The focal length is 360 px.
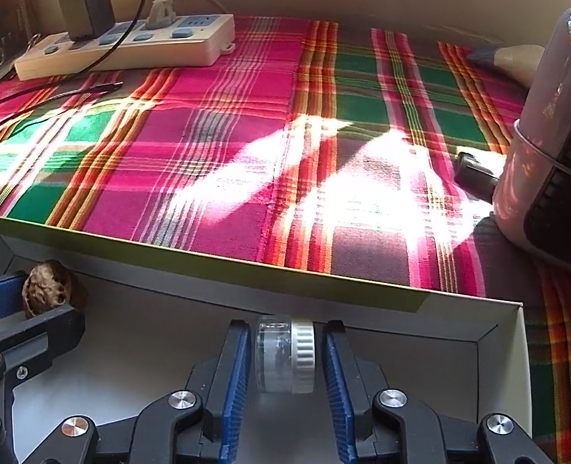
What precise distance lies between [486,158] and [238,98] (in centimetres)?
17.6

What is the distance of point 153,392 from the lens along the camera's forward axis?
0.391 ft

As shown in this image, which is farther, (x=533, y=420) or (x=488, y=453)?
(x=533, y=420)

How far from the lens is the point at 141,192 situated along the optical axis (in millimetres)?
183

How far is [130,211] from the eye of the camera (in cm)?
17.5

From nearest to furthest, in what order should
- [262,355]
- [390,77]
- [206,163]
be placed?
[262,355] → [206,163] → [390,77]

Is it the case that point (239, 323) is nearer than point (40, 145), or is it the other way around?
point (239, 323)

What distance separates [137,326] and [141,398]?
0.031 meters

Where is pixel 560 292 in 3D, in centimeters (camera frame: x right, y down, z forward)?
(14.6, 3.1, 14.6)

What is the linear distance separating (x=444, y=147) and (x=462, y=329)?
0.135 metres

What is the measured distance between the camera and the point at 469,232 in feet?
0.554

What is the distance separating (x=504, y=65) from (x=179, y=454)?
1.274ft

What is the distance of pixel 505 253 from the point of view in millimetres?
161

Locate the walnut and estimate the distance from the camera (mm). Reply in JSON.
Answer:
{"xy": [48, 295], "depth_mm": 118}

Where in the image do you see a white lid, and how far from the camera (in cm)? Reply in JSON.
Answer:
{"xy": [302, 356], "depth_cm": 10.2}

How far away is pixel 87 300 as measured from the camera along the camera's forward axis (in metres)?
0.141

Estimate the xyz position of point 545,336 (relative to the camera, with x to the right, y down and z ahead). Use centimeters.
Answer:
(12.5, 4.9, 13.2)

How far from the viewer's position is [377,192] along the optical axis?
185 millimetres

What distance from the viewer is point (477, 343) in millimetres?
128
